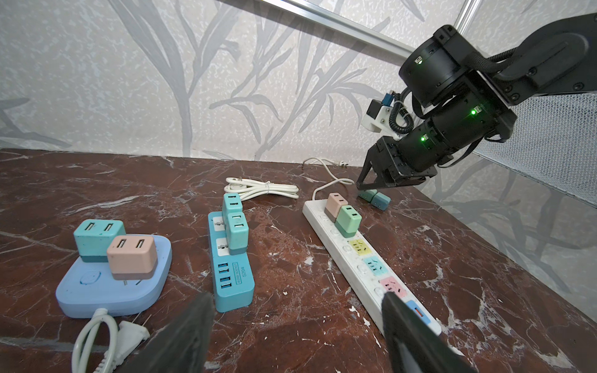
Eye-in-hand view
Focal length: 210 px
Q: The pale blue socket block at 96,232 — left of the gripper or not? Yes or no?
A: yes
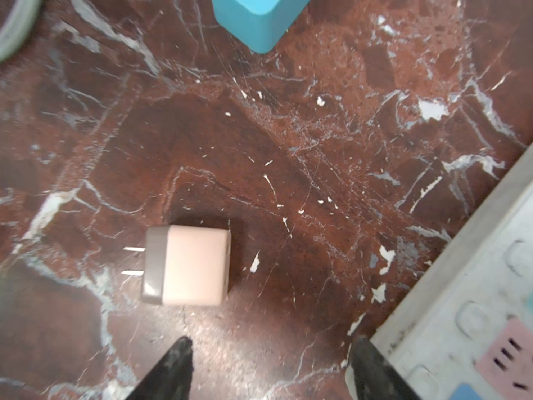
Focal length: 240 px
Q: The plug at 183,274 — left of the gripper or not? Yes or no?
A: yes
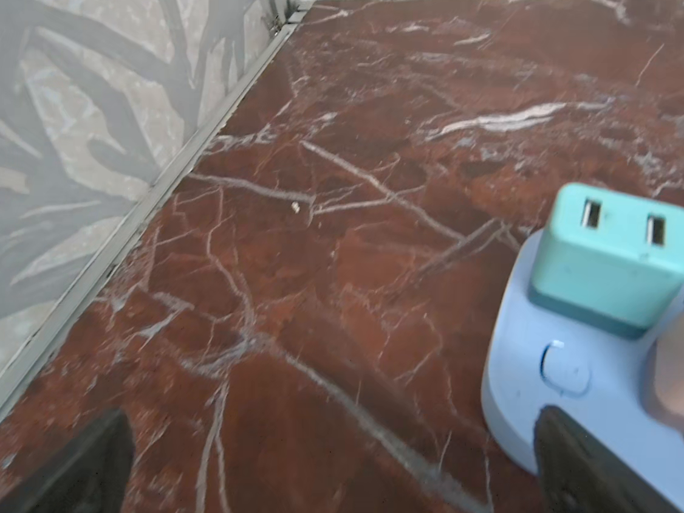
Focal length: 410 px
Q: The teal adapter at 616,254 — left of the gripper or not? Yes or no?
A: no
